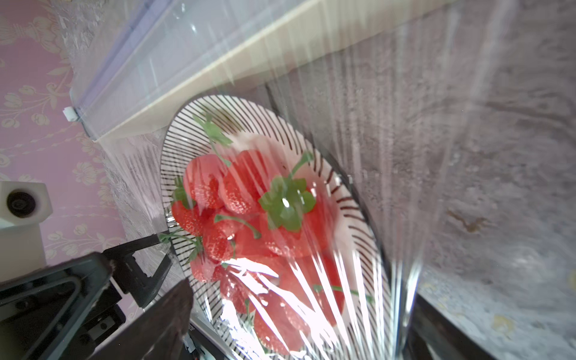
> From this vantage point, how far off is the surface at x=499, y=259?
3.4 inches.
> Work out which of the surface at x=113, y=329 and the surface at x=504, y=288 is closer to the camera.
The surface at x=504, y=288.
> What's nearer the camera in this picture, the surface at x=495, y=67 or the surface at x=116, y=266?
The surface at x=495, y=67.
> So how far away from us is the surface at x=121, y=208 in this picture?
17.7 inches.
> Depth to the surface at x=268, y=223, please.
4.1 inches.
> I'm wondering how far the surface at x=504, y=288 is from the surface at x=499, y=259.
0.5 inches.
